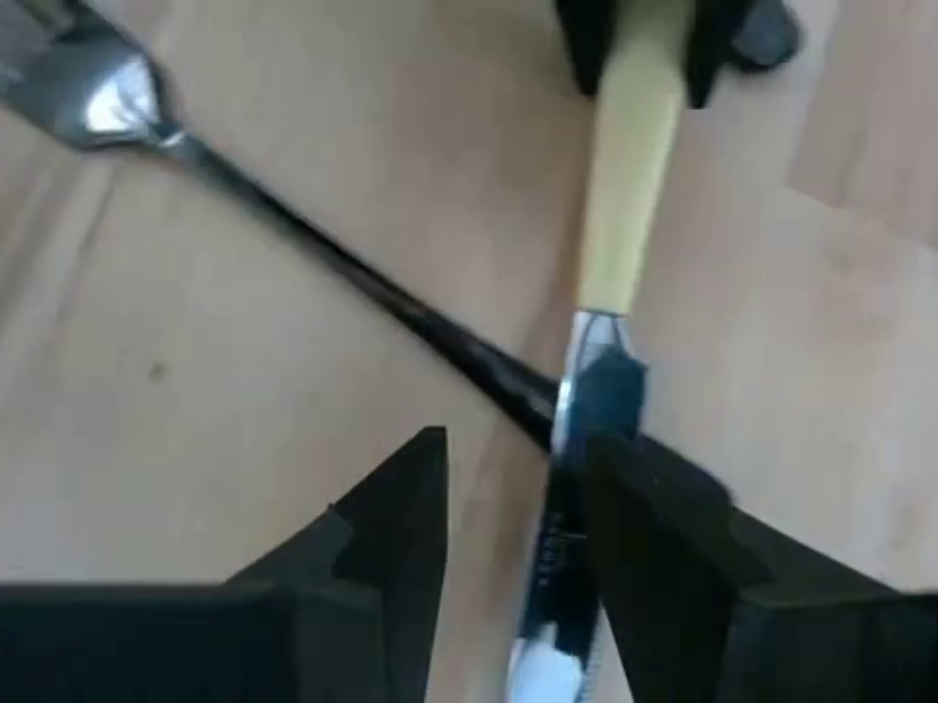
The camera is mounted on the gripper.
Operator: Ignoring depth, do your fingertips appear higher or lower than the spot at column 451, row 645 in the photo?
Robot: higher
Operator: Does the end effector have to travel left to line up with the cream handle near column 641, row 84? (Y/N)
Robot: N
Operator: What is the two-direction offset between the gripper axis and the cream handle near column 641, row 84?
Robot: right: 0.026m and up: 0.061m
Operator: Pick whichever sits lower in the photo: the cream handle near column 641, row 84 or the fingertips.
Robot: the fingertips
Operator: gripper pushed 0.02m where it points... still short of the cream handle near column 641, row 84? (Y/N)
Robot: Y
